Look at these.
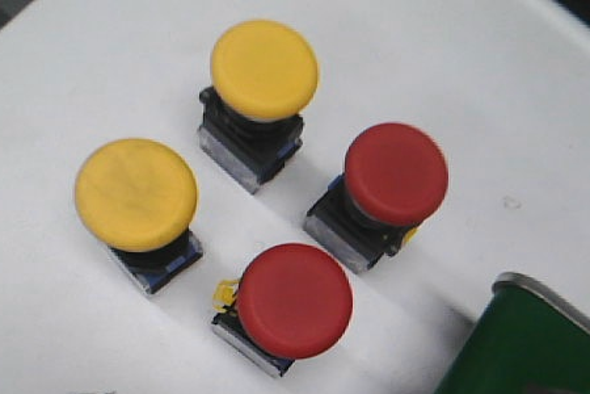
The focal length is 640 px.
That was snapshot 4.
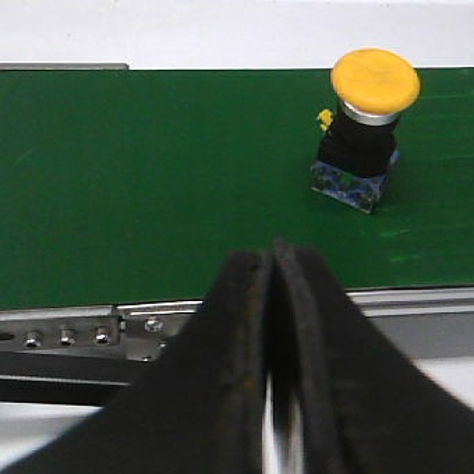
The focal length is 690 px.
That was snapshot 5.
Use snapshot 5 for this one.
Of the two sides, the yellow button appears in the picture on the right.
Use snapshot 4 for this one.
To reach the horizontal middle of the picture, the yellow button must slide right.
